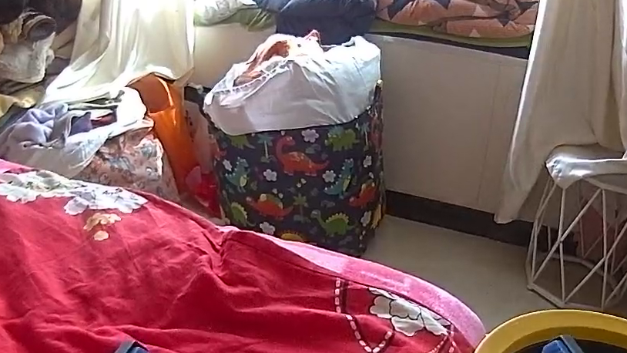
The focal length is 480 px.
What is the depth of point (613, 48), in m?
1.089
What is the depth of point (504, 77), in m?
1.392
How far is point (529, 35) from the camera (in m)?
1.310
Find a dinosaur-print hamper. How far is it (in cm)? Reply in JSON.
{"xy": [313, 186], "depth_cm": 128.3}
